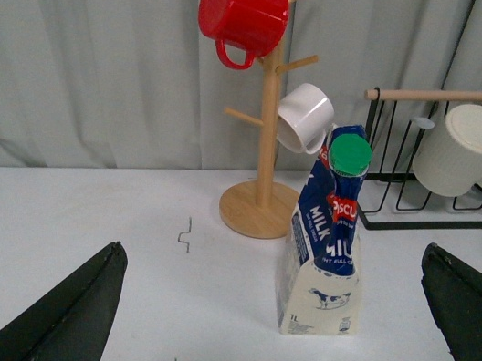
Input: What's the vertical misalignment between the gripper heading and the cup at (243, 14), seen in the wrist cam?
Output: Up: 2.5 cm.
Input: Check whether the green cap sits less than 30 cm away from the jaw tips.
Output: Yes.
Input: Along the gripper's forward direction, how far do the fingertips have left to the cup at (243, 14)?
Output: Approximately 29.8 cm.
